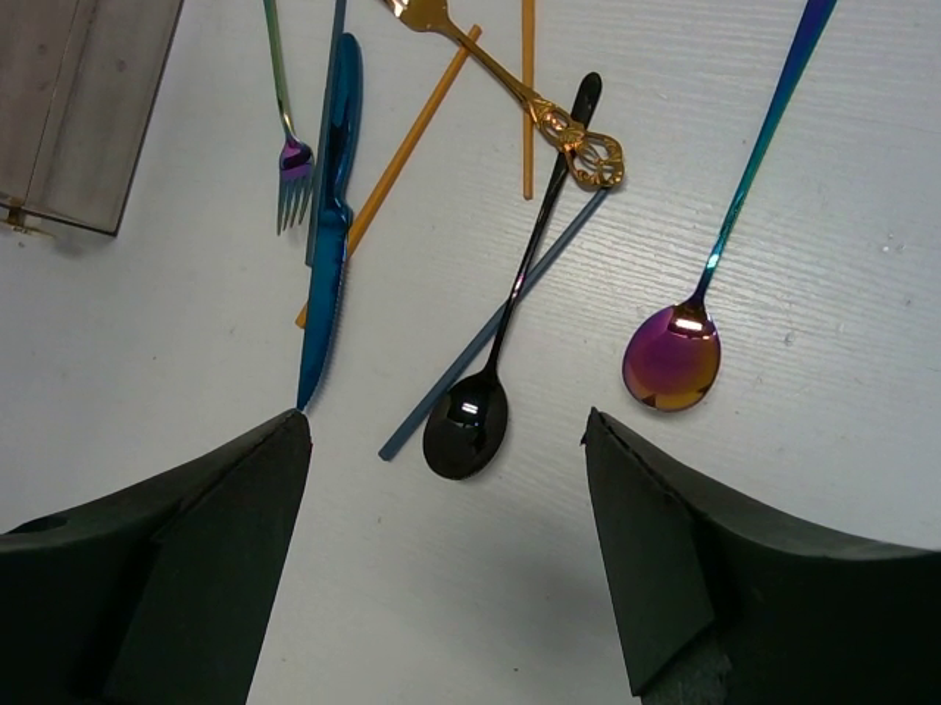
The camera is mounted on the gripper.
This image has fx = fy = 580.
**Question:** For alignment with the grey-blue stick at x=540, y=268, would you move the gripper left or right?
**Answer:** For the grey-blue stick at x=540, y=268, it's right.

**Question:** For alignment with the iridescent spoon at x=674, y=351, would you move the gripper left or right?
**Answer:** For the iridescent spoon at x=674, y=351, it's right.

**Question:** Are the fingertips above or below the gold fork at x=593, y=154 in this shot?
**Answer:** The fingertips appear below the gold fork at x=593, y=154 in the shot.

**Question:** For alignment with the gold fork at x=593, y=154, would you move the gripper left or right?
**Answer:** For the gold fork at x=593, y=154, it's right.

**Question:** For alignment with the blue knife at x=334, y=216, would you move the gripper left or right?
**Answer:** For the blue knife at x=334, y=216, it's left.

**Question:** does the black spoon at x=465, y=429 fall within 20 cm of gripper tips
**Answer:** yes

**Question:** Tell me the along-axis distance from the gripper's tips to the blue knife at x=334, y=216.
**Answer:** Looks like 18.3 cm.

